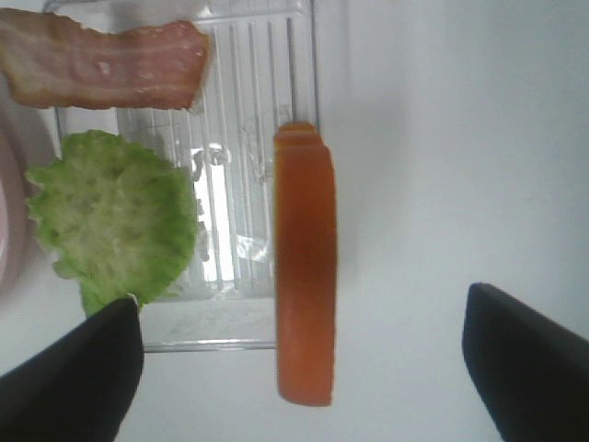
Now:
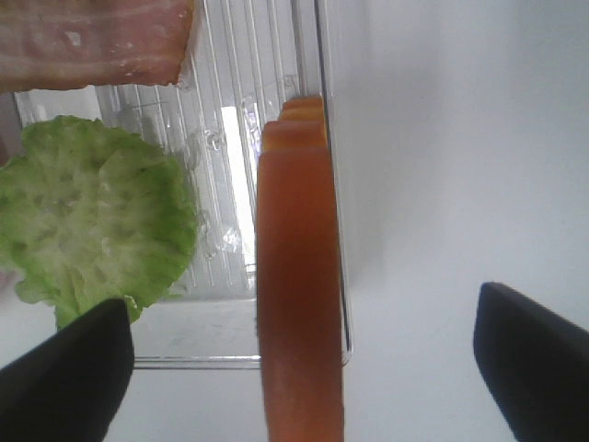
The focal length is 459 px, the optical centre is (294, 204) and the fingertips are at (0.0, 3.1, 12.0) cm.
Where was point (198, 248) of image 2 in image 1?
[196, 251]
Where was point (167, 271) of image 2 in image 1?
[167, 271]
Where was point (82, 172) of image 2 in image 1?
[103, 179]
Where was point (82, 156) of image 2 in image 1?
[105, 164]
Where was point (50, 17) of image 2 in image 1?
[88, 49]
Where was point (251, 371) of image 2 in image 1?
[243, 351]
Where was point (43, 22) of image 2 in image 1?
[83, 53]
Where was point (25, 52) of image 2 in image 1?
[68, 76]
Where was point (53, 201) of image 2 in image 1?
[80, 200]
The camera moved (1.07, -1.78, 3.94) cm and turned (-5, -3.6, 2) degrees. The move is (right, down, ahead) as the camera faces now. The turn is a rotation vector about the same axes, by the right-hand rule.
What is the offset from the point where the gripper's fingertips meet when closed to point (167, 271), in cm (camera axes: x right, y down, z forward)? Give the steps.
In image 1: (167, 271)
Lens distortion: small
Without the rotation = (167, 271) rotated by (5, 3.6, -2) degrees = (200, 234)
Parallax in y = 234 - 271 = -37 px
Pixels from centre = 234 - 204 = 30 px
Depth = (focal length · move down - pixels from centre · move ahead) / parallax = (459 · (-1.78) - 30 · 3.94) / (-37) = (-817.02 - 118.2) / (-37) = -935.22 / (-37) = 25.3 cm
Right of the camera = (x - centre x) · depth / focal length = (167 - 294) · 25.3 / 459 = -7.0 cm
Down from the camera = (y - centre y) · depth / focal length = (271 - 204) · 25.3 / 459 = 3.7 cm
From the fingertips = (right, down, depth) - fingertips = (-7.0, 3.7, 25.3) - (0.0, 3.1, 12.0) = (-7.0, 0.6, 13.3) cm
Between the fingers? no
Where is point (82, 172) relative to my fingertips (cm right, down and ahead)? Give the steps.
In image 1: (103, 179)
Lens distortion: small
Without the rotation = (103, 179) rotated by (5, 3.6, -2) degrees = (133, 146)
Parallax in x = 133 - 82 = 51 px
Pixels from centre = 133 - 294 = -161 px
Depth = (focal length · move right - pixels from centre · move ahead) / parallax = (459 · 1.07 - (-161) · 3.94) / 51 = (491.13 - (-634.34)) / 51 = 1125.47 / 51 = 22.1 cm
Right of the camera = (x - centre x) · depth / focal length = (82 - 294) · 22.1 / 459 = -10.2 cm
Down from the camera = (y - centre y) · depth / focal length = (172 - 204) · 22.1 / 459 = -1.5 cm
From the fingertips = (right, down, depth) - fingertips = (-10.2, -1.5, 22.1) - (0.0, 3.1, 12.0) = (-10.2, -4.6, 10.1) cm
Between the fingers? no
